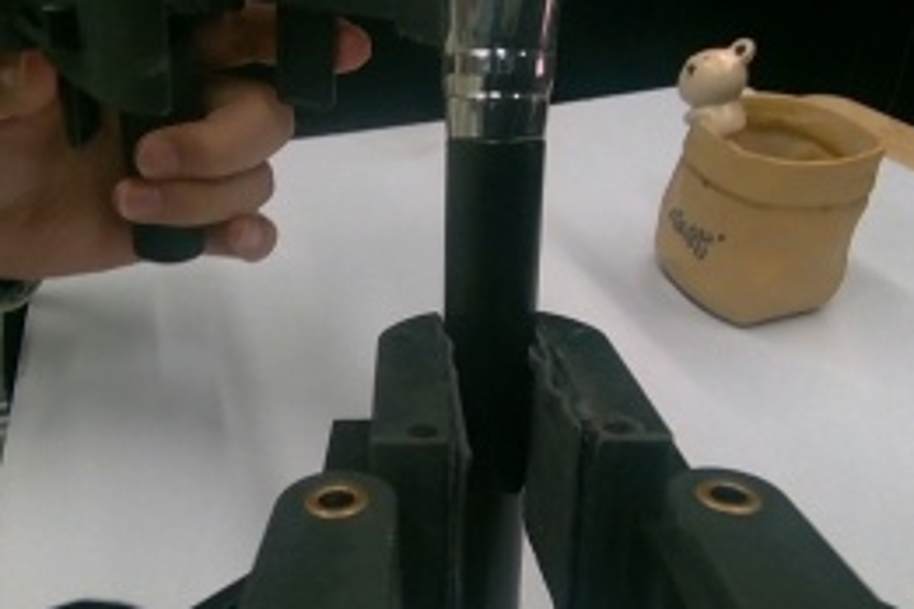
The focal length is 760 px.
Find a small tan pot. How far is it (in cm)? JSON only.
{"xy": [772, 183], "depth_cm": 29.1}
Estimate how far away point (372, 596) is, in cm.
5.4
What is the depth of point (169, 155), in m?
0.218
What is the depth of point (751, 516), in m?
0.065
